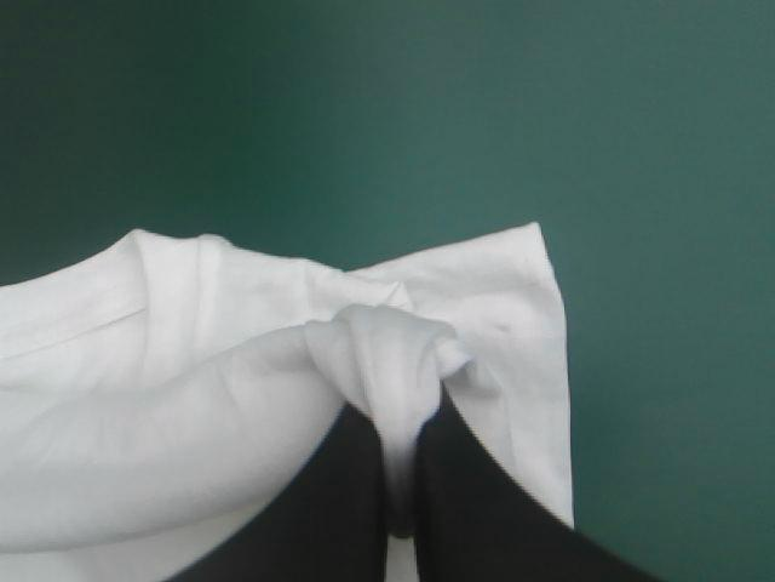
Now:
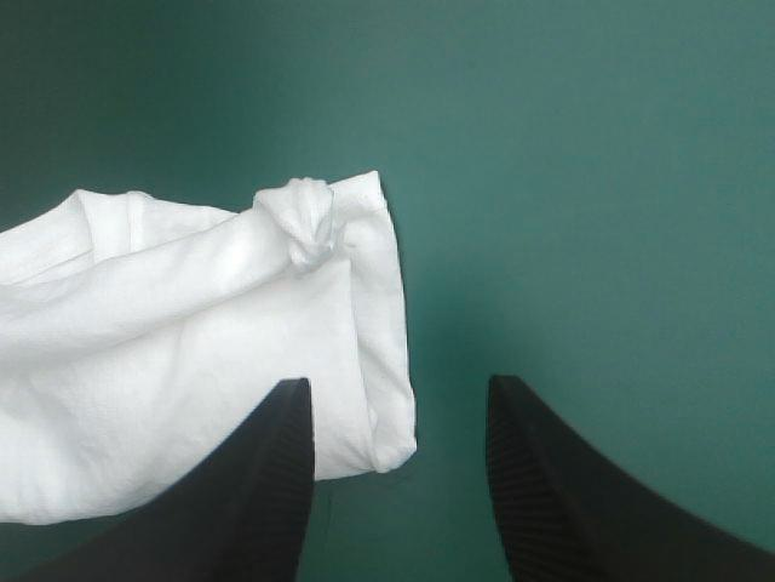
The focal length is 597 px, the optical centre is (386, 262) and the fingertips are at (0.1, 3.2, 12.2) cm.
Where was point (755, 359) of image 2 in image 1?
out of view
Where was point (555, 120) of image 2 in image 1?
out of view
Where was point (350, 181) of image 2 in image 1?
[501, 237]
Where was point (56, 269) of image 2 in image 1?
[97, 332]
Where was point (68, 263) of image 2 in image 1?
[113, 325]
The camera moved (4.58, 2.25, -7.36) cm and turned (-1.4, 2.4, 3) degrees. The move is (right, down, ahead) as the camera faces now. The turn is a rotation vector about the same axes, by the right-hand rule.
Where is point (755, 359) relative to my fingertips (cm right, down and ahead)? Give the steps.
Same point in image 1: out of view, so can't triangulate
Depth ≈ 25.6 cm
Right of the camera ≈ 15.6 cm
Down from the camera ≈ 4.1 cm
From the fingertips = (right, down, depth) - fingertips = (15.6, 4.1, 25.6) - (0.1, 3.2, 12.2) = (15.5, 0.9, 13.4) cm
Would the fingertips close on that exact spot? no
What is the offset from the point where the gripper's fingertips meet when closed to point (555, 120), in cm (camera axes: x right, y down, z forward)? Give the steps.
Same point in image 1: out of view, so can't triangulate
Depth ≈ 27.0 cm
Right of the camera = (x - centre x) · depth / focal length = (555 - 386) · 27.0 / 597 = 7.6 cm
Down from the camera = (y - centre y) · depth / focal length = (120 - 262) · 27.0 / 597 = -6.4 cm
From the fingertips = (right, down, depth) - fingertips = (7.6, -6.4, 27.0) - (0.1, 3.2, 12.2) = (7.5, -9.6, 14.8) cm
Would the fingertips close on that exact spot? no
